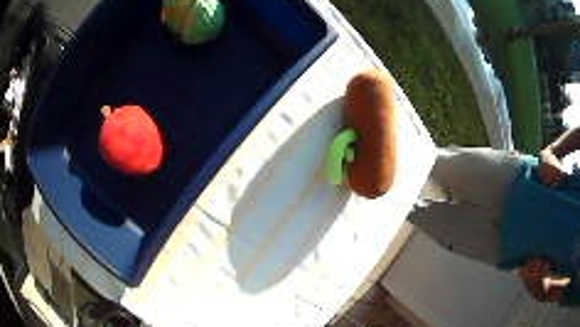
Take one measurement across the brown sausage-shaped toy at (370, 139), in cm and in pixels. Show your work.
Real span: about 18.5 cm
Edges: (368, 72), (373, 195)
Apparent span = sqrt((373 - 368)^2 + (195 - 72)^2) = 123 px
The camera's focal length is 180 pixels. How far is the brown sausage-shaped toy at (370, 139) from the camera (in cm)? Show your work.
Depth = focal length * real span / apparent span = 180 * 18.5 / 123 = 27.1 cm
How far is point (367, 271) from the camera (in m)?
0.381
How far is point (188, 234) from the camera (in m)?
0.228
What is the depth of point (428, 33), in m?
1.530
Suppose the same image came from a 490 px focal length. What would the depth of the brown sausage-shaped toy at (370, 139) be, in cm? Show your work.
Depth = focal length * real span / apparent span = 490 * 18.5 / 123 = 73.7 cm
